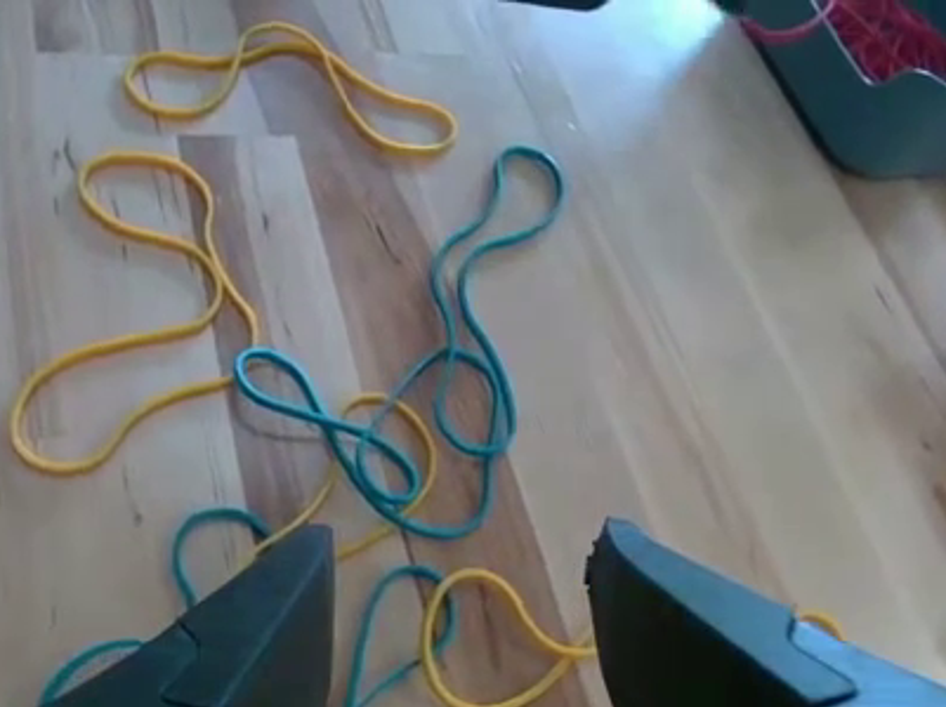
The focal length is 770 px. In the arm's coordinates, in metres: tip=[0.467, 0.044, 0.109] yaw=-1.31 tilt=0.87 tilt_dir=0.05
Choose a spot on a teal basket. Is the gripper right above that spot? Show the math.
Teal basket: pixel (899, 128)
Where the gripper would land: (336, 680)
Gap right in the picture ≈ 0.244 m
Gap up in the picture ≈ 0.248 m
Picture right, in the arm's axes = (cos(yaw), sin(yaw)) = (cos(-1.31), sin(-1.31)) = (0.258, -0.966)
Picture up, in the arm's axes = (-sin(yaw), cos(yaw)) = (0.966, 0.258)
Move = gap right × picture right + gap up × picture up = 0.244 × (0.258, -0.966) + 0.248 × (0.966, 0.258) = (0.303, -0.172) m
New position = tip + move = (0.467, 0.044) + (0.303, -0.172) = (0.770, -0.128) m
Distance to move = √(0.303² + (-0.172)²) = 0.348 m
Lined up (within 0.02 m)? 0.348 ≥ 0.02, so no
